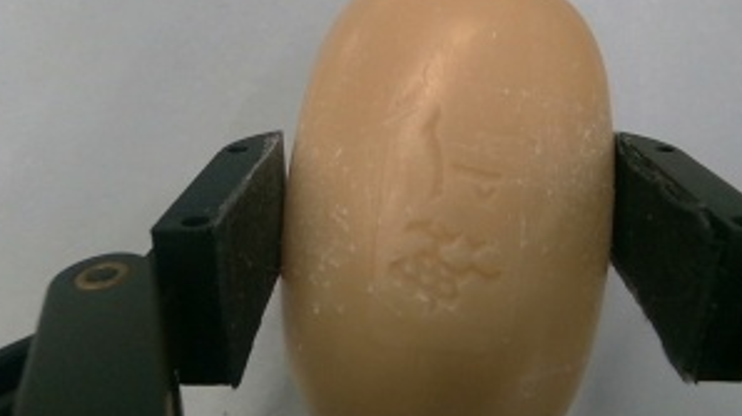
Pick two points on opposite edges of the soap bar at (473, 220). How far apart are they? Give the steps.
Real size ~ 5.4 cm
Edge pixels: (285, 207), (608, 230)
Apparent size = sqrt((608 - 285)**2 + (230 - 207)**2) = 324 px
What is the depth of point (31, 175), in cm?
13.2
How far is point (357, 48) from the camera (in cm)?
8.8
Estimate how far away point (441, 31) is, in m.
0.085
